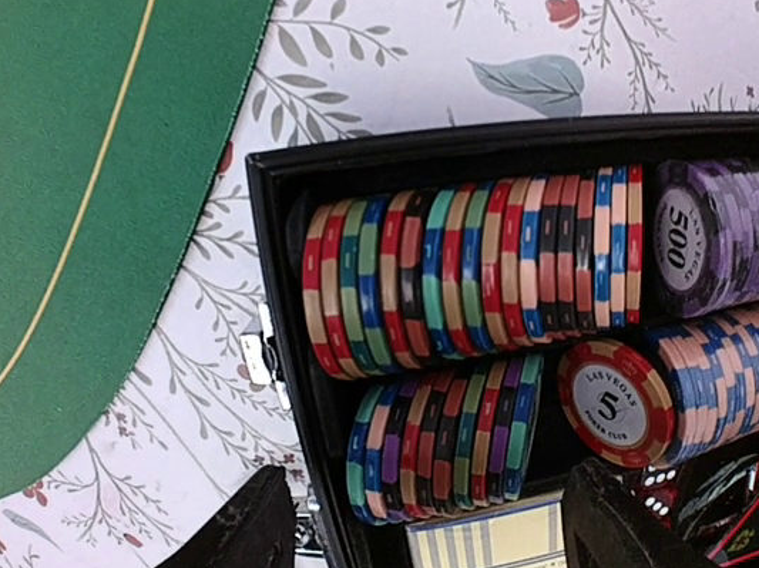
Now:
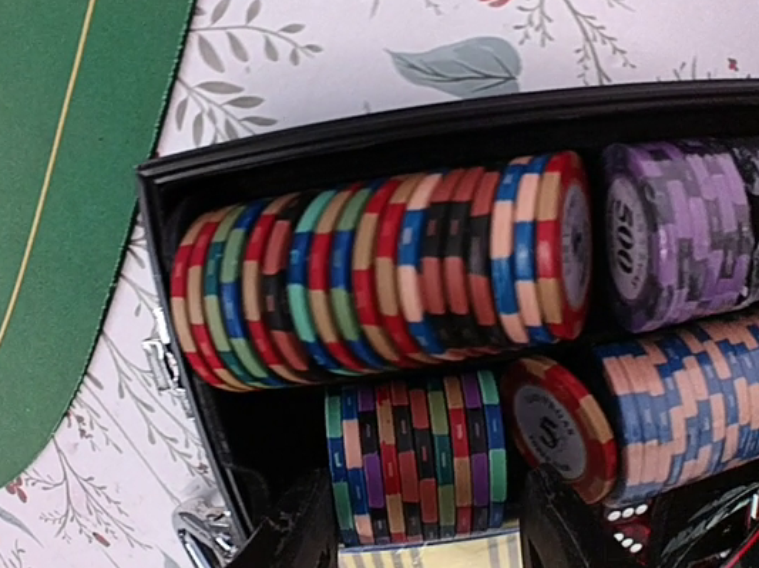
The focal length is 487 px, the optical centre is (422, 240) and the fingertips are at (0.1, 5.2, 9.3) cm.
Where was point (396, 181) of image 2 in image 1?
[507, 184]
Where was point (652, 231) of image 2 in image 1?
[713, 234]
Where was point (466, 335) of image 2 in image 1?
[566, 320]
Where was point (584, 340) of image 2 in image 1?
[641, 325]
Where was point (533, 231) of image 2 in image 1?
[625, 232]
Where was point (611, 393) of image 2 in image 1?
[669, 368]
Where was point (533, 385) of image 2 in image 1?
[597, 364]
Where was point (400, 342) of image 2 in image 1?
[513, 327]
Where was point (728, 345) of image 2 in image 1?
[753, 328]
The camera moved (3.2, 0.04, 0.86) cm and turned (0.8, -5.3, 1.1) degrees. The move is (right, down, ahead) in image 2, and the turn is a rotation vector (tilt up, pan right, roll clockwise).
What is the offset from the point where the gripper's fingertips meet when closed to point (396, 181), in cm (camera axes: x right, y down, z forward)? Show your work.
In image 1: (507, 184)
Lens distortion: small
Without the rotation = (507, 184) rotated by (-0.8, 5.3, -1.1) degrees = (553, 188)
Parallax in x = 553 - 396 = 157 px
Pixels from centre = 553 - 422 = 131 px
Depth = (focal length * move right - pixels from centre * move ahead) / parallax = (487 * 3.2 - 131 * 0.86) / 157 = (1558.4 - 112.66) / 157 = 1445.74 / 157 = 9.2 cm
Right of the camera = (x - centre x) * depth / focal length = (396 - 422) * 9.2 / 487 = -0.5 cm
Down from the camera = (y - centre y) * depth / focal length = (181 - 240) * 9.2 / 487 = -1.1 cm
Offset = (right, down, depth) - fingertips = (-0.5, -1.1, 9.2) - (0.1, 5.2, 9.3) = (-0.6, -6.3, -0.1) cm
Would the fingertips close on that exact spot? no
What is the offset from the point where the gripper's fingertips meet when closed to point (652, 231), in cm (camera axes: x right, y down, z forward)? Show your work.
In image 1: (713, 234)
Lens distortion: too large to triangulate
Depth: about 8.1 cm
Right of the camera: about 4.1 cm
Down from the camera: about -0.2 cm
Offset = (right, down, depth) - fingertips = (4.1, -0.2, 8.1) - (0.1, 5.2, 9.3) = (4.0, -5.4, -1.2) cm
Would the fingertips close on that exact spot? no
